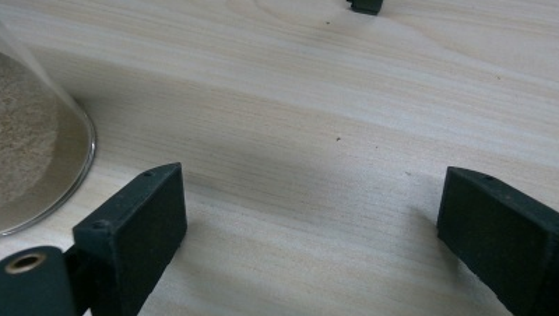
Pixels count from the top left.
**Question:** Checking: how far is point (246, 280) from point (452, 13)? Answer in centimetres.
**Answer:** ~16.1cm.

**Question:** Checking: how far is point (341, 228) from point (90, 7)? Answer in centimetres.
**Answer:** ~16.7cm.

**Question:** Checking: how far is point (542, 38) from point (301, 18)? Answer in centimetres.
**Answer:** ~11.7cm.

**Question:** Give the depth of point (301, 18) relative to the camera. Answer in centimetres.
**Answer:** ~15.2cm.

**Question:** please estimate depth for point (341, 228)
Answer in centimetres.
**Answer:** ~10.1cm.

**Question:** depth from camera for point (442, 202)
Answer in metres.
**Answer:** ~0.086m.

